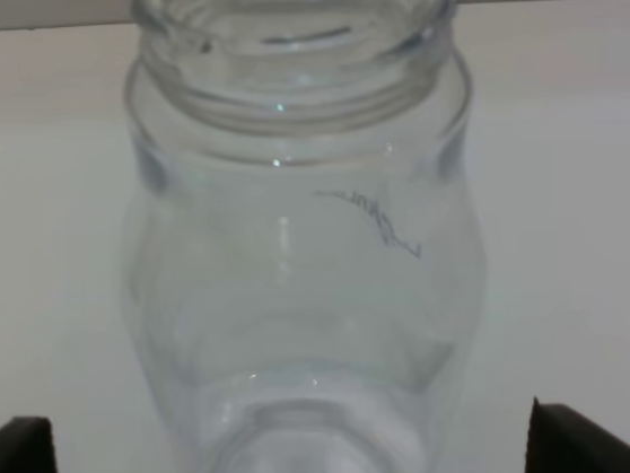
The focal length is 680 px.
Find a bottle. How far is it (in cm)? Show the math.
Location: (296, 317)
Edge pixels: (125, 270), (484, 270)
Size in pixels = 484 - 125 = 359 px
Real size: about 13.4 cm
Distance = focal length * real size / size in pixels = 680 * 13.4 / 359 = 25.4 cm
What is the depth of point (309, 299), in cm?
24.3
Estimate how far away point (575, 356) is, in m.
0.22
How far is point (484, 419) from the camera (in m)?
0.21
